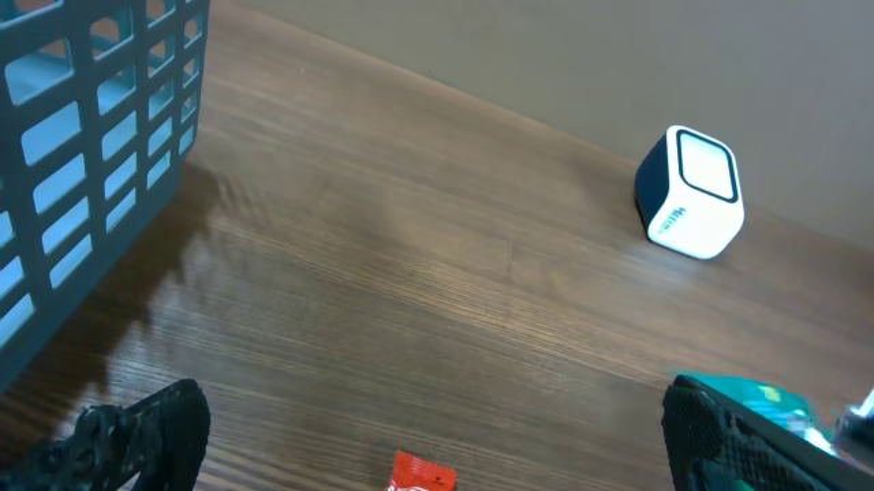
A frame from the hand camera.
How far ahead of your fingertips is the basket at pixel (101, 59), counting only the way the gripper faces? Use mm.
About 101 mm along the axis.
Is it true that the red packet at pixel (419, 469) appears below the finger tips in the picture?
Yes.
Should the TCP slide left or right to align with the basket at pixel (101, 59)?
Going by the photo, left.
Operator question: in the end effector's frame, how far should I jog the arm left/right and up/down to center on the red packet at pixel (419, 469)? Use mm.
The gripper should go 8 mm left and 121 mm down.
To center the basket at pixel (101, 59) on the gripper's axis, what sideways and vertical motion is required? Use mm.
To center the basket at pixel (101, 59) on the tool axis, the gripper moves 121 mm left and 63 mm up.
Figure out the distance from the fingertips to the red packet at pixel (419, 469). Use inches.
approx 5.6 in
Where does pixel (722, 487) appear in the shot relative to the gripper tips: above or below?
Pixel (722, 487) appears below the gripper tips in the shot.
